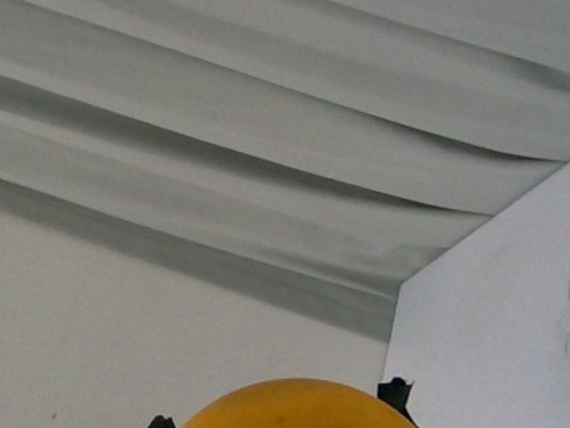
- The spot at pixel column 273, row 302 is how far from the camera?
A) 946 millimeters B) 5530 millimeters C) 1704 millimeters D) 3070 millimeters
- A)
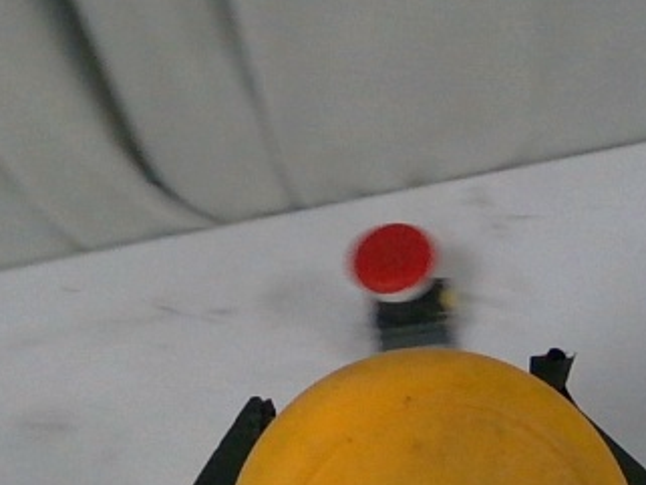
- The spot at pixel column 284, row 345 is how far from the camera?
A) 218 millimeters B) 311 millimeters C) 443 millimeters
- C)
